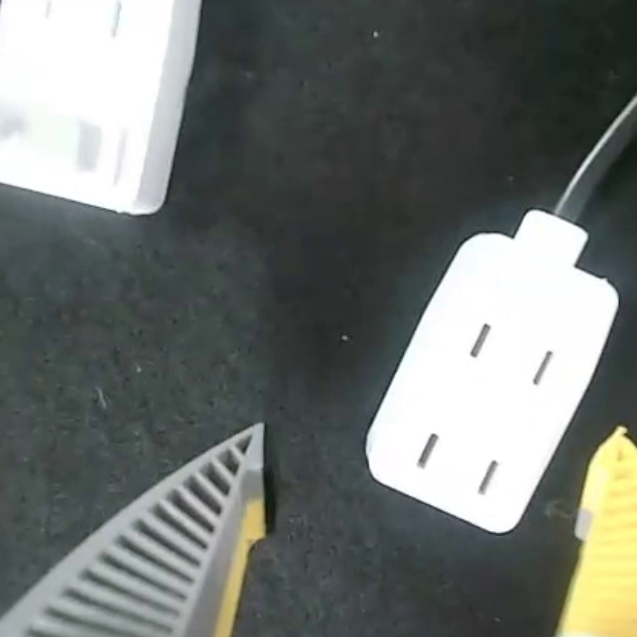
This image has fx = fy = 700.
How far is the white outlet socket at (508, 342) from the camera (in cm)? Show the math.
Actual size ≈ 5.7 cm
Edge pixels: (431, 506), (566, 220)
Size in the image = sqrt((566 - 431)^2 + (506 - 220)^2) = 316 px
Distance from the camera = focal length * actual size / size in the image = 700 * 5.7 / 316 = 12.6 cm
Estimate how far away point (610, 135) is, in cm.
13.6
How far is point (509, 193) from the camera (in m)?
0.14
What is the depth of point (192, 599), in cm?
8.9
